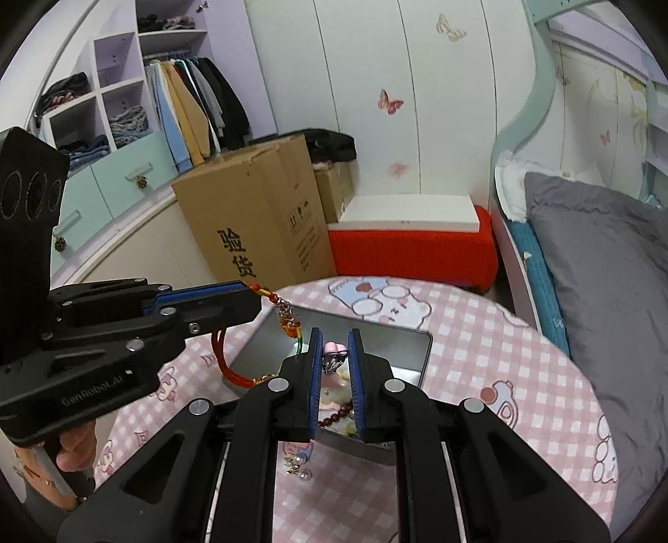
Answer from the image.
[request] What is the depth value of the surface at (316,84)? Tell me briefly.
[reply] The surface at (316,84) sits 1.022 meters from the camera.
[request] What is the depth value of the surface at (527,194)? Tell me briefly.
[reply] The surface at (527,194) sits 0.798 meters from the camera.
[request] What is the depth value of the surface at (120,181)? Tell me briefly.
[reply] The surface at (120,181) sits 0.670 meters from the camera.
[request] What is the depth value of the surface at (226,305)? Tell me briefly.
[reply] The surface at (226,305) sits 0.115 meters from the camera.
